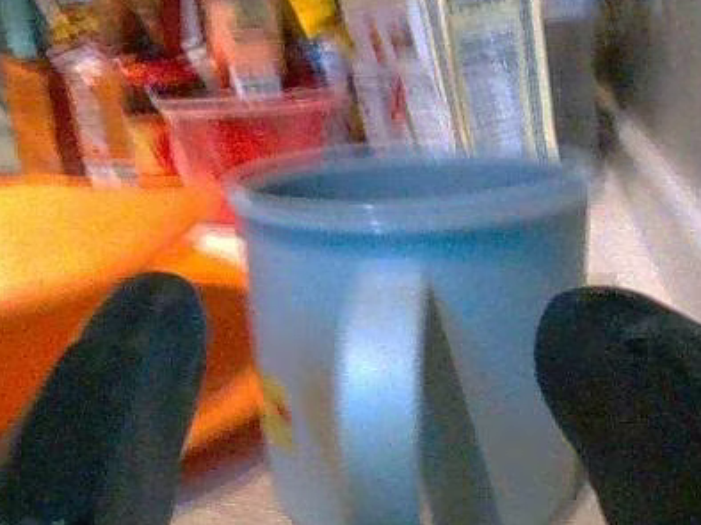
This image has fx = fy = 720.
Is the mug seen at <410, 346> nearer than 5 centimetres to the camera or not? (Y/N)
N.
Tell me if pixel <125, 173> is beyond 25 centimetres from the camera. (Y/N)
Y.
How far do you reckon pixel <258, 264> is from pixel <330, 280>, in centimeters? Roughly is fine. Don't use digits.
Two centimetres.
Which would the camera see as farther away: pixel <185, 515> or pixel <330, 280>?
Pixel <185, 515>.
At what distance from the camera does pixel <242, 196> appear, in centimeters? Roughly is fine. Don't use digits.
Fifteen centimetres.
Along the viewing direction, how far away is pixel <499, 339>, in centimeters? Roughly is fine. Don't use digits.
Thirteen centimetres.
